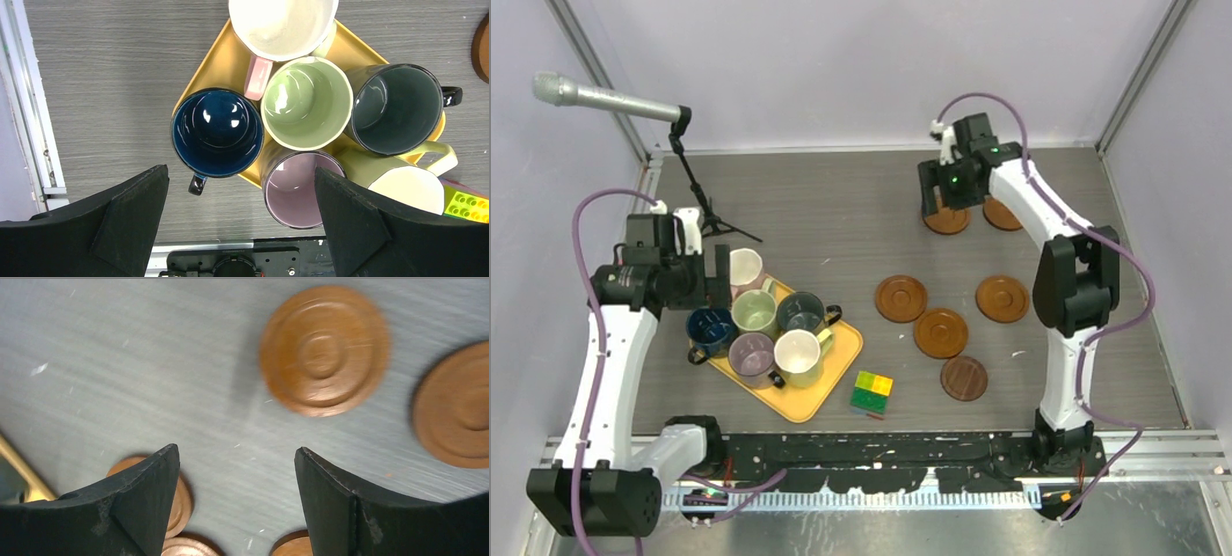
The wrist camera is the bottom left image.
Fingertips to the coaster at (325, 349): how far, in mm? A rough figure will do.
126 mm

